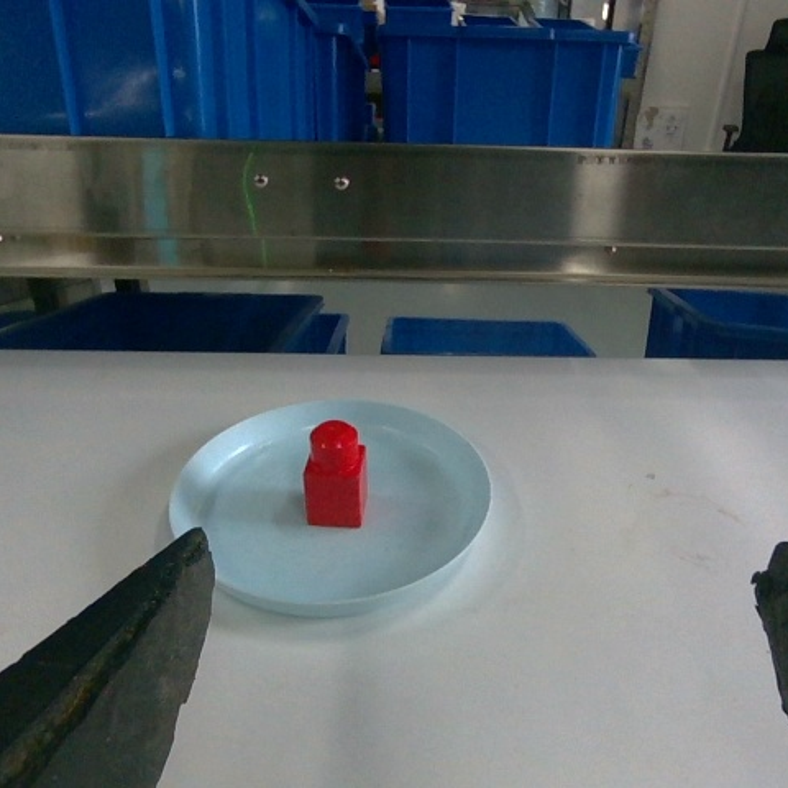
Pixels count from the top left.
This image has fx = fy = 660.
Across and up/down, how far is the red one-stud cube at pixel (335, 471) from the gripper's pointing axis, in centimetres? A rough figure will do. It's 6 centimetres left and 14 centimetres down.
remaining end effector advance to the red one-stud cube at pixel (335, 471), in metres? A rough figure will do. Around 0.21 metres to go.
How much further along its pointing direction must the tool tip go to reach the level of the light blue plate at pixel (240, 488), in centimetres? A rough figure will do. Something like 24 centimetres.
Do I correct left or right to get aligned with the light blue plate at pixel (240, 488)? From what I can see, left.
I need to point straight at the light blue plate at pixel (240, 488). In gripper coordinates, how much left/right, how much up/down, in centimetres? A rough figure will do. You'd move 13 centimetres left and 17 centimetres down.
